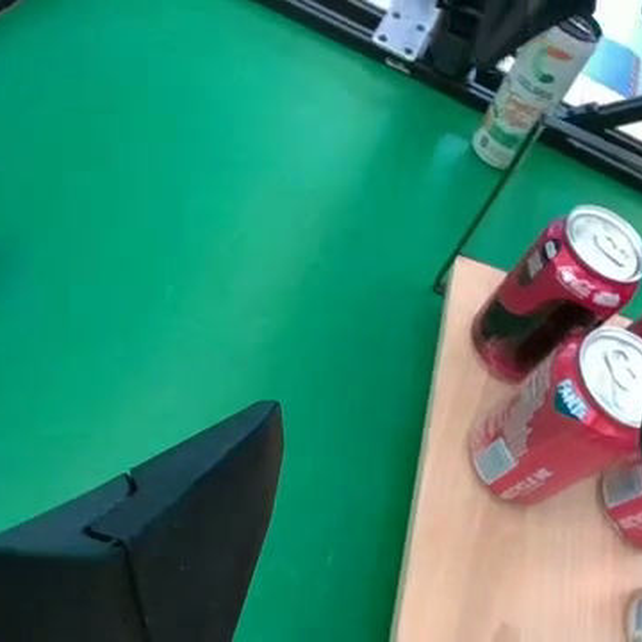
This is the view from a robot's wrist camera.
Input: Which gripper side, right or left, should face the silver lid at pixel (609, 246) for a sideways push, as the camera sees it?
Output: Right.
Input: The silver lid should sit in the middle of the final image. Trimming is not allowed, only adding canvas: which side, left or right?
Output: Right.
